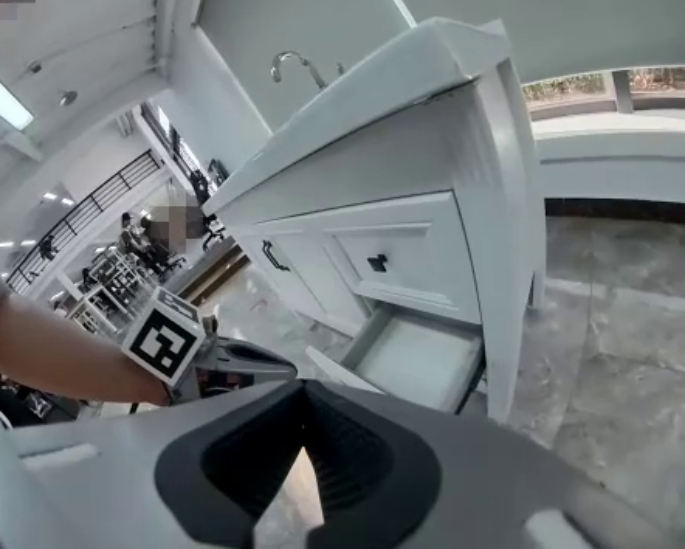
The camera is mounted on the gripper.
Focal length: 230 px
Operator: Looking at this photo, what's the depth of the spot at pixel (222, 179)?
Options: 1716 mm | 6218 mm | 3267 mm
Robot: 3267 mm
Operator: Need depth of the spot at pixel (242, 270) from the camera.
Options: 5515 mm | 1253 mm | 2629 mm
Robot: 2629 mm
Operator: Length of the straight line joining the spot at pixel (242, 270) and the spot at pixel (457, 286)?
Options: 642 mm | 1033 mm | 2672 mm | 1661 mm
Robot: 2672 mm
Operator: Please tell me whether the spot at pixel (378, 145) or the spot at pixel (457, 286) is farther from the camera.
Options: the spot at pixel (378, 145) | the spot at pixel (457, 286)
Robot: the spot at pixel (457, 286)
Operator: Measure the straight-line distance from the spot at pixel (152, 303) to the spot at pixel (403, 382).
Options: 482 mm | 948 mm
Robot: 482 mm
Operator: What depth does the camera see the spot at pixel (403, 382) at?
Options: 483 mm | 876 mm
Robot: 483 mm
